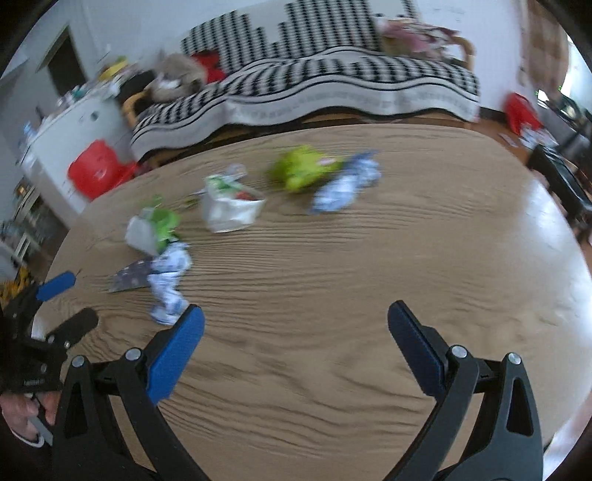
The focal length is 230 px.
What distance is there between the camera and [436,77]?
55.9 centimetres

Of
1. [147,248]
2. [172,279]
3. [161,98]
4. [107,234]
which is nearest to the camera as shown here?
[172,279]

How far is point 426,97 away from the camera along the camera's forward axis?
617 millimetres

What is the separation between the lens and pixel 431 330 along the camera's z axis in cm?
7.7

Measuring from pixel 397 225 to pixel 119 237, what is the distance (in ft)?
1.44

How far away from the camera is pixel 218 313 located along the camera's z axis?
20.1cm

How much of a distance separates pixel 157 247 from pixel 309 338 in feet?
0.62

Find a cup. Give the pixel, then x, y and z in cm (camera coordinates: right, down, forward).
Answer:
(229, 207), at (-6.5, -3.4, 21.4)

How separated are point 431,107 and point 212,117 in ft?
2.84

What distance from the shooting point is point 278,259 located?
22.5 cm

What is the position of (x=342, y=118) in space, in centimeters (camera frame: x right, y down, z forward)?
(17.3, -46.4, 75.6)

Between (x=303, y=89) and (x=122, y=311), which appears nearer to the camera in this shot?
(x=122, y=311)

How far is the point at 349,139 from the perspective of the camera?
1.113 ft

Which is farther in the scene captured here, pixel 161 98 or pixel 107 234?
pixel 161 98

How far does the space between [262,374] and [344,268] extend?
11.9 cm

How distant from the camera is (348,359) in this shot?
0.15 metres

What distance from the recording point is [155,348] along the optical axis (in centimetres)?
6.8

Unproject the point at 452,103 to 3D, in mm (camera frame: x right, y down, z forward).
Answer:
(613, -544, 609)

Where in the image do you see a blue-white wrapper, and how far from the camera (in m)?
[168,281], 0.210 m

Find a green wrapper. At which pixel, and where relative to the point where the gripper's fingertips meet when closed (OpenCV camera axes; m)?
(303, 170), offset (0.007, -0.117, 0.121)
